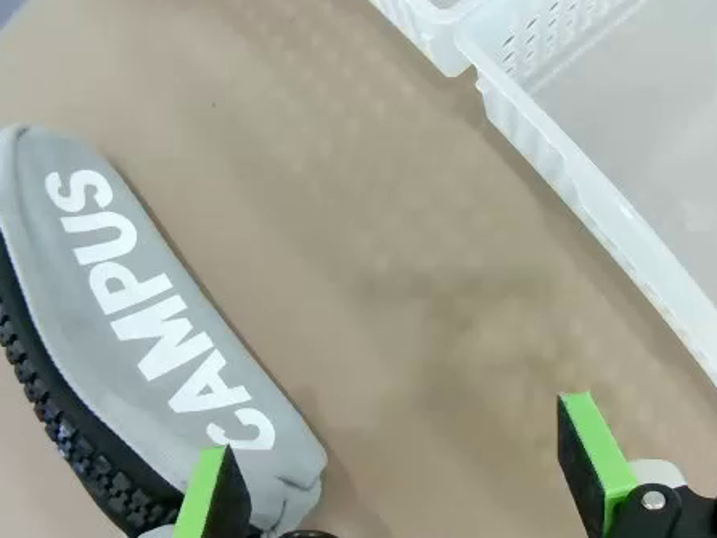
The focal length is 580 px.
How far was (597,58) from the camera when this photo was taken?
0.785 feet

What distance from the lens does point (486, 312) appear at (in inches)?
9.41

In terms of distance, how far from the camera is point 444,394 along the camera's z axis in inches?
9.38

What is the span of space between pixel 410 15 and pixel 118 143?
0.542ft

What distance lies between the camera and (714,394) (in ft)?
0.713

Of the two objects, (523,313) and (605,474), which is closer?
(605,474)

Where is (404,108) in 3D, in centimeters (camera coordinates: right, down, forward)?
(2.0, -7.2, 25.5)

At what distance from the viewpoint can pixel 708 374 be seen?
217mm

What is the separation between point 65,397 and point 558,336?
0.189m

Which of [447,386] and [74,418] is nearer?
[74,418]

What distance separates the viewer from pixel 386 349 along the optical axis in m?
0.244

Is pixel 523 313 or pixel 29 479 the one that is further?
pixel 29 479

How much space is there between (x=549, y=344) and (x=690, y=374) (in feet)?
0.217

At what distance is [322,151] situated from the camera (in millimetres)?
259

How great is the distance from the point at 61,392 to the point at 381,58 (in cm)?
19.6

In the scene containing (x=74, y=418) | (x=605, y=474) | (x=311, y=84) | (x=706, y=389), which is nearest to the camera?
(x=605, y=474)

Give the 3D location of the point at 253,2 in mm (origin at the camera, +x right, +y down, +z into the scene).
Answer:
(-55, -137, 275)

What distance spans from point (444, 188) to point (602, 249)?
73 mm

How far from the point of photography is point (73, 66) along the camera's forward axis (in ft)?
0.955

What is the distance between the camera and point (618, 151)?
0.234m

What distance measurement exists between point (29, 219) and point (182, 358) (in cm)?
8.3

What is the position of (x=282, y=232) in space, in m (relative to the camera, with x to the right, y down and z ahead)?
(-0.034, -0.016, 0.258)

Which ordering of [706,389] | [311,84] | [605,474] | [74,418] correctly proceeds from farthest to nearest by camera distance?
[311,84] > [706,389] > [74,418] > [605,474]
